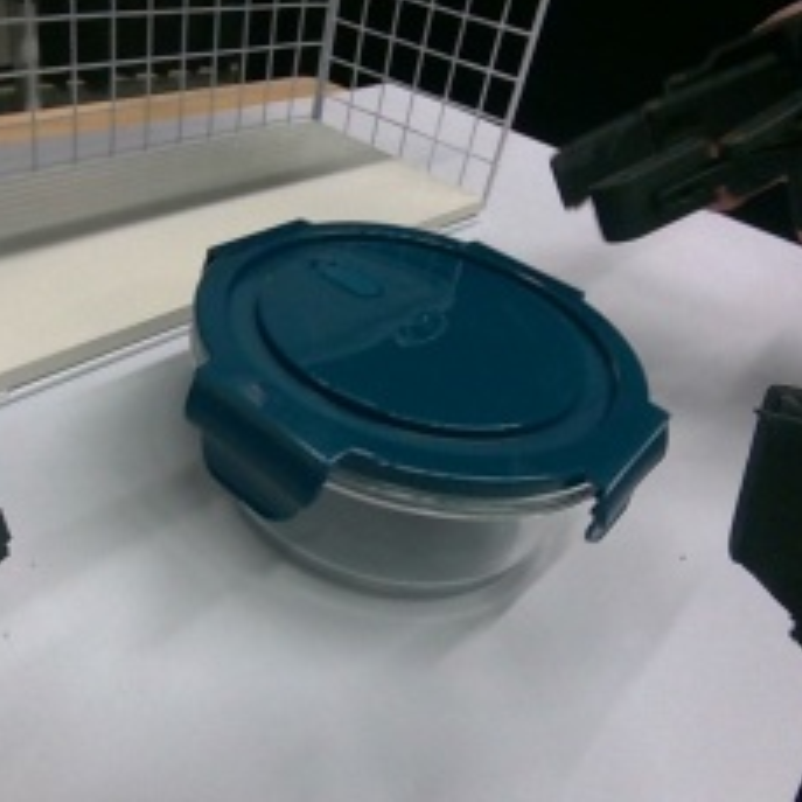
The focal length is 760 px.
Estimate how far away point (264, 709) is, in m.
0.207
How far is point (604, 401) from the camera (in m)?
0.237
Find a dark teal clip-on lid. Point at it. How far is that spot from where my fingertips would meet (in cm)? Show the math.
Where the fingertips would meet: pixel (355, 432), depth ≈ 11.4 cm
Dark teal clip-on lid: pixel (425, 365), depth ≈ 23.3 cm
Forward = object depth - fingertip depth = 23.3 - 11.4 = 11.9 cm
Right of the fingertips ≈ 3.2 cm
Down from the fingertips ≈ -1.2 cm
Total distance = sqrt(forward^2 + right^2 + down^2) = sqrt(11.9^2 + 3.2^2 + (-1.2)^2) = 12.4 cm
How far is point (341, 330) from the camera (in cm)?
24.2
